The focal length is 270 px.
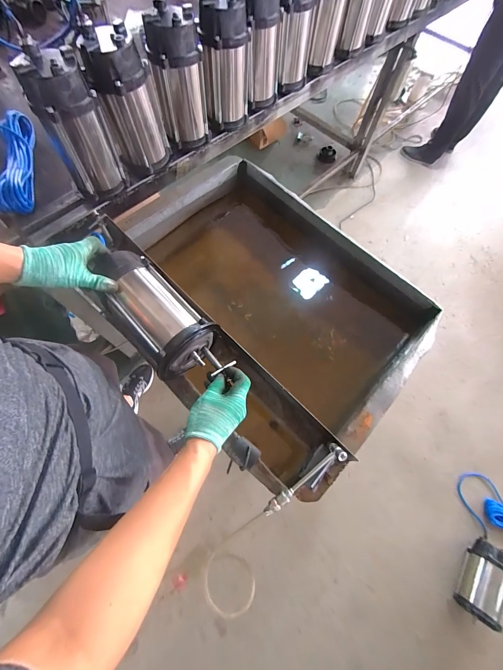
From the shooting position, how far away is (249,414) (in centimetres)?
71.3

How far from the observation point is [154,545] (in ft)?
1.01

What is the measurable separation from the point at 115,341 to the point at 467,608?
1.66 metres

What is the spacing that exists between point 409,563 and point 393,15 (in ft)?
6.95

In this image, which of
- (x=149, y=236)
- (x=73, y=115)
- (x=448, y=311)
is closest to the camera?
(x=73, y=115)

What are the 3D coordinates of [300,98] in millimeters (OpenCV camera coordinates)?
(170, -825, 936)

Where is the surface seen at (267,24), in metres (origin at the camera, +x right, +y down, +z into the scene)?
(0.041, -0.795, 0.687)

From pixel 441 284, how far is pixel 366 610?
158.0 cm

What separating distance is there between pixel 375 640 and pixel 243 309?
1.25 meters

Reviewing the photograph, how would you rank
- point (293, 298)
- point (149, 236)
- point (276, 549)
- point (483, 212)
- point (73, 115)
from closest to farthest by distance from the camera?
point (73, 115)
point (149, 236)
point (293, 298)
point (276, 549)
point (483, 212)

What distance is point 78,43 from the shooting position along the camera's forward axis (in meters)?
0.53

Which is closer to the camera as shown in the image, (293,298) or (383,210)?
(293,298)

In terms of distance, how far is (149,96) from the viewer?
24.72 inches

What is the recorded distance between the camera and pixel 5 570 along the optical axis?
0.775 ft

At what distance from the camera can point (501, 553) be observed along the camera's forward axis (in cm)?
99.1

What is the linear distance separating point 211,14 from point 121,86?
276mm

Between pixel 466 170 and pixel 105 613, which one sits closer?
pixel 105 613

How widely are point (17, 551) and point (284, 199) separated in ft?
2.78

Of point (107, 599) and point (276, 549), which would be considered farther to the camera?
point (276, 549)

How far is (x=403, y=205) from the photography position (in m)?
1.67

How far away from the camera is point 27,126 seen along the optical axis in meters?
0.76

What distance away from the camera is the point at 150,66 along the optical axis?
622 millimetres

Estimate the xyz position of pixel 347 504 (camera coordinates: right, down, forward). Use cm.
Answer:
(38.8, 68.7, 108.3)
